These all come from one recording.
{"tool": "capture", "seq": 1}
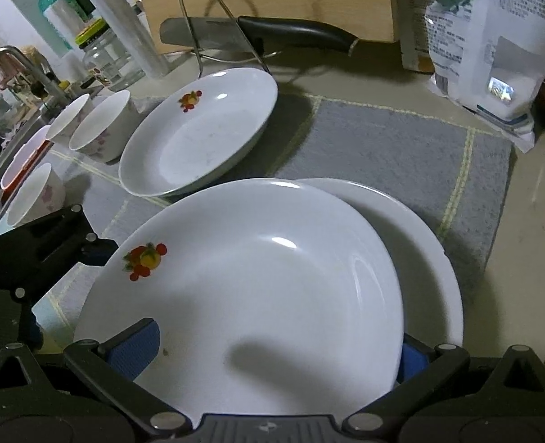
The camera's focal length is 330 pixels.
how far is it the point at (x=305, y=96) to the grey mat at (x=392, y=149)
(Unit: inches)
Approximately 4.6 in
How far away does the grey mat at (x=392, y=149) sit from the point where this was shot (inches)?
Approximately 9.3 in
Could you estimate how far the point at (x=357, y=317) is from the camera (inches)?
Approximately 5.0 in
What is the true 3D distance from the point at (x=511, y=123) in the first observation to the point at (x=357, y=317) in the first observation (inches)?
Approximately 7.5 in
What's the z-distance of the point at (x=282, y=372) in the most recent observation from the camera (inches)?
Approximately 5.4 in
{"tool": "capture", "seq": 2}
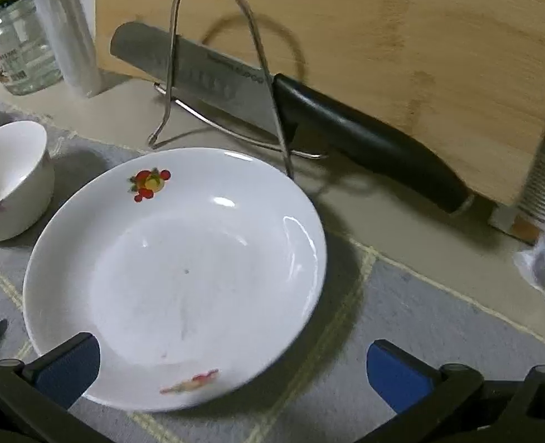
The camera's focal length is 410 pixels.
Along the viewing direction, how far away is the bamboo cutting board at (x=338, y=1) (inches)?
Approximately 8.3 in
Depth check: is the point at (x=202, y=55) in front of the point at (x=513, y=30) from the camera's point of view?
No
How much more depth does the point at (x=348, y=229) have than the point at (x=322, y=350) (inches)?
Approximately 2.1 in
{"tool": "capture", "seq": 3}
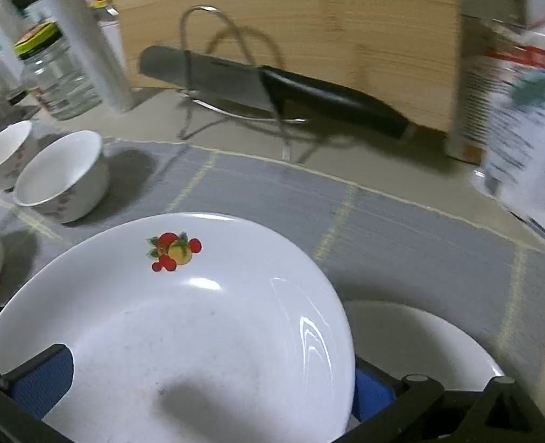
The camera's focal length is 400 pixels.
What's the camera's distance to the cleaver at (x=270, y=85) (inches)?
Approximately 12.5 in
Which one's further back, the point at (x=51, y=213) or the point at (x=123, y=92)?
The point at (x=123, y=92)
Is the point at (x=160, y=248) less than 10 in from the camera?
Yes
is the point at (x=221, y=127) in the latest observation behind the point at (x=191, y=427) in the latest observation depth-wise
Yes
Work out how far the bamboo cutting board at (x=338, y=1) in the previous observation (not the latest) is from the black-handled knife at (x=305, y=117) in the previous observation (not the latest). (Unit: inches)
Approximately 2.9 in
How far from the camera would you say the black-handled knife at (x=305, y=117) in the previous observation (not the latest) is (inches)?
Approximately 9.2 in
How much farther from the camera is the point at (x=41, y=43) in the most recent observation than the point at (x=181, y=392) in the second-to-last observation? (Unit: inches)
11.3 in
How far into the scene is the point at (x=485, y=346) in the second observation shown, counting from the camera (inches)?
Approximately 8.1 in
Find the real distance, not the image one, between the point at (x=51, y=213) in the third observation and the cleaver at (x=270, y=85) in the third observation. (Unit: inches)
Approximately 9.3 in
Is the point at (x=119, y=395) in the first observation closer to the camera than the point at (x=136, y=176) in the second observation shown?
Yes
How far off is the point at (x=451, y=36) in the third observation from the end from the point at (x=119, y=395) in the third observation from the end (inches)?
Approximately 11.1 in
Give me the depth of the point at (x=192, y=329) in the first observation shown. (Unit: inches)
Approximately 6.6 in
